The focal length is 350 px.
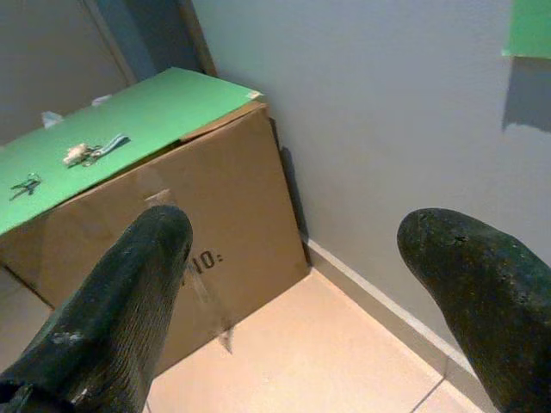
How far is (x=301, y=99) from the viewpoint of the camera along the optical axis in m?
0.582

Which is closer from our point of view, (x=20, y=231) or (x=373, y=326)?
(x=20, y=231)

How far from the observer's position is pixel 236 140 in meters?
0.599

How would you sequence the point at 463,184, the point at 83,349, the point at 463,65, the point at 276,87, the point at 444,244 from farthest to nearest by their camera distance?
1. the point at 276,87
2. the point at 463,184
3. the point at 463,65
4. the point at 444,244
5. the point at 83,349

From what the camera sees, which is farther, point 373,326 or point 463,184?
point 373,326

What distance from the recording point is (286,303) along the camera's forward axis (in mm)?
854

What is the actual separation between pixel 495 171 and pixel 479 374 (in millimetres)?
328

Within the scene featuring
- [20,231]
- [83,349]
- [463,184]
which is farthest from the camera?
[20,231]

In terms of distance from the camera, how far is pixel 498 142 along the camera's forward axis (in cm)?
32.9

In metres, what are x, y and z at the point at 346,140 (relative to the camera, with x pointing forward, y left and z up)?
(0.538, -0.109, 0.094)

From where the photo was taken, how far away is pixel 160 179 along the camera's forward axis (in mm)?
562

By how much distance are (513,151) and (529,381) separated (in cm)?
32.2

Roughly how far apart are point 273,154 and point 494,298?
60.2 centimetres

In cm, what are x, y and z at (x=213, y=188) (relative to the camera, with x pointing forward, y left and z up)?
(61.9, 10.8, 2.5)

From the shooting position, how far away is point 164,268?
0.262ft

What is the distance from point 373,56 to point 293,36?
157 millimetres

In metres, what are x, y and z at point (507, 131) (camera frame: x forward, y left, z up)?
(0.316, -0.209, 0.064)

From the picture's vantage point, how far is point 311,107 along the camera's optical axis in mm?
570

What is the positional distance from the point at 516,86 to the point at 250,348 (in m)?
0.704

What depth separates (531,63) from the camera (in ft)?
0.886

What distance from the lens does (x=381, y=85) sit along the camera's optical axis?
0.418 m

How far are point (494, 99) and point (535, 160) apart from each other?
0.211ft

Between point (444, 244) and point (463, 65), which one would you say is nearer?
point (444, 244)
